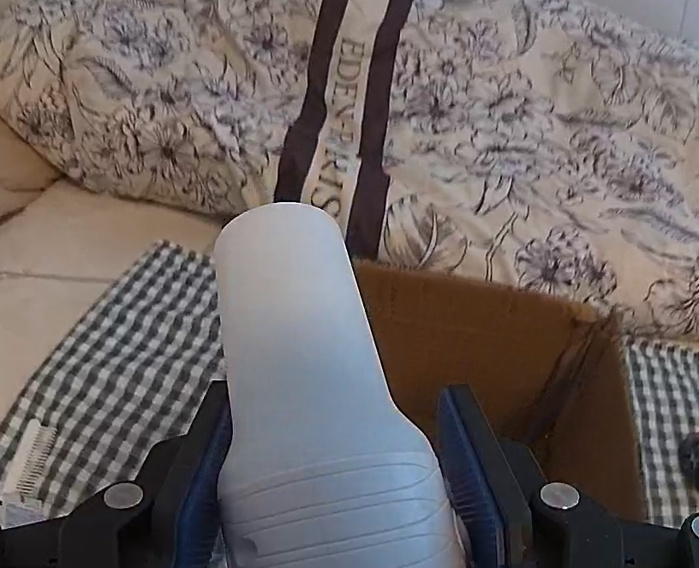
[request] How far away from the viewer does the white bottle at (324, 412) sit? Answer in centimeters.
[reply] 9 cm
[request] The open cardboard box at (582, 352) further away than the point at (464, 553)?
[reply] yes
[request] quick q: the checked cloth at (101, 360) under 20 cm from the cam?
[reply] no
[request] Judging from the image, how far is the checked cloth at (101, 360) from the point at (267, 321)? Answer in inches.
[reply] 16 in
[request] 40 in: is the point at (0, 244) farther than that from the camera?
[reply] no
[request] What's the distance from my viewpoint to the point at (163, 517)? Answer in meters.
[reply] 0.07 m
